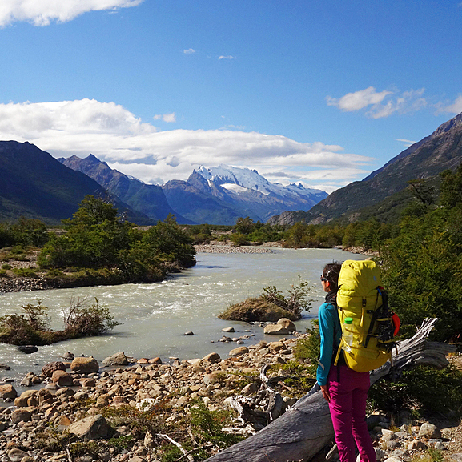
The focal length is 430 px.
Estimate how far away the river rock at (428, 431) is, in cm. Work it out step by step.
Endpoints: (418, 431), (441, 436)
Actual size ≈ 32.8 cm
Size in the image = √((441 − 418)² + (436 − 431)²) = 24 px
Depth = focal length × actual size ÷ size in the image = 430 × 32.8 ÷ 24 = 587.7 cm
